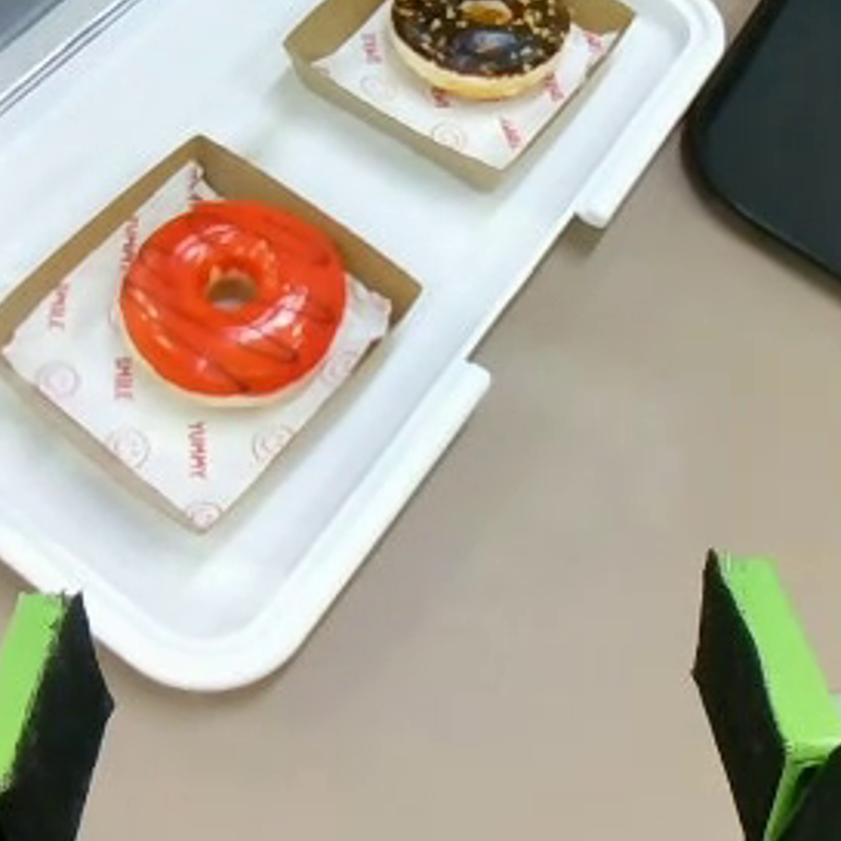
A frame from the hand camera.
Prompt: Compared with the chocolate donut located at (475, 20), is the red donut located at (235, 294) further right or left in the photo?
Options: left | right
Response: left

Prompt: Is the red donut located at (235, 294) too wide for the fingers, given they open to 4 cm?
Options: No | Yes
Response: Yes

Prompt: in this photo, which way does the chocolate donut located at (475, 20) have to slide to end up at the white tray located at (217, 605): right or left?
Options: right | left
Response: left

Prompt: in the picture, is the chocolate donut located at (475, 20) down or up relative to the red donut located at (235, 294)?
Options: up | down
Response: up

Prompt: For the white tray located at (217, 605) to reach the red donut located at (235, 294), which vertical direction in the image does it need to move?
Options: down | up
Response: up

